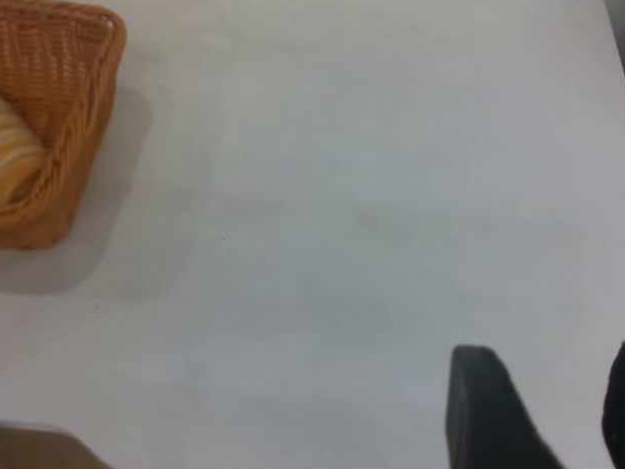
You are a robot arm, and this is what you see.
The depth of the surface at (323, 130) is 21 in.
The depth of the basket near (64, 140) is 16 in.
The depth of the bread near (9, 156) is 17 in.
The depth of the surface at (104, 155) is 20 in.
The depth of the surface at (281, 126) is 21 in.
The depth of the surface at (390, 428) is 16 in.
